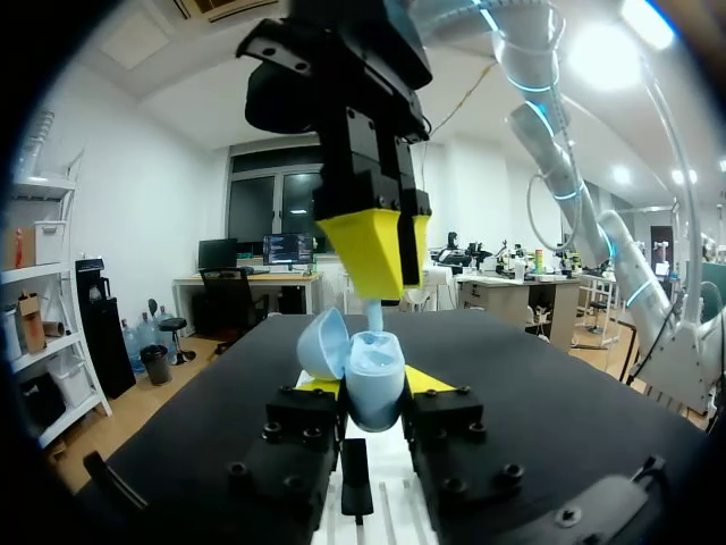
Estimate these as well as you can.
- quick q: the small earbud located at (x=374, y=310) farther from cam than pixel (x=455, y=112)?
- no
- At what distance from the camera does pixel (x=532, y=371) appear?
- About 30.1 cm from the camera.
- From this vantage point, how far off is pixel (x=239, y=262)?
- It's 250.2 cm away.
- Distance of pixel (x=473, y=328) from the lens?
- Looks like 54.8 cm.
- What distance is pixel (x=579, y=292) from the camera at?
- The camera is 149.6 cm from pixel (x=579, y=292).
